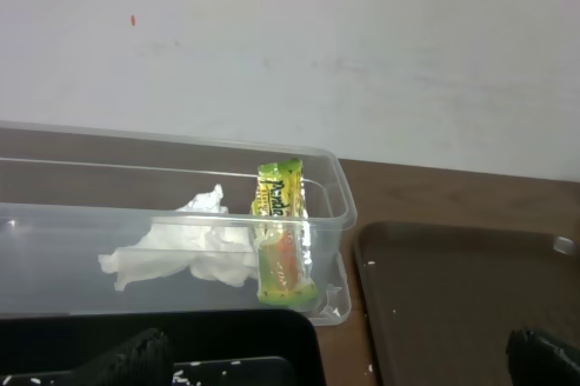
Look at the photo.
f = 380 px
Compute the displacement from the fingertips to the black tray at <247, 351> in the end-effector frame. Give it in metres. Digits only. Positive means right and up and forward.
-0.065, -0.139, 0.133
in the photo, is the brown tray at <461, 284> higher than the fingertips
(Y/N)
Y
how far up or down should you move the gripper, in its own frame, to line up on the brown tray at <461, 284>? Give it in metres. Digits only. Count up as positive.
-0.164
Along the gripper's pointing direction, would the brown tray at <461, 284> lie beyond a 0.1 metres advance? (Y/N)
Y
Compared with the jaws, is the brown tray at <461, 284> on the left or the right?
right
